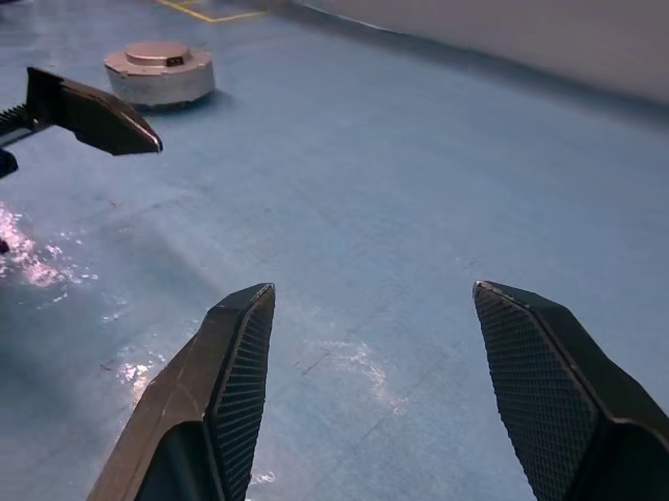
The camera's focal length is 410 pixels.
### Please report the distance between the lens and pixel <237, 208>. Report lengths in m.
0.316m.

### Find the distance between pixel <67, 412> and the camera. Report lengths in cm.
18.7cm.

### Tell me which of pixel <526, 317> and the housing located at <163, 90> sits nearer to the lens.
Pixel <526, 317>.

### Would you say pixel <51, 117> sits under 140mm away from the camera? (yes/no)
No.

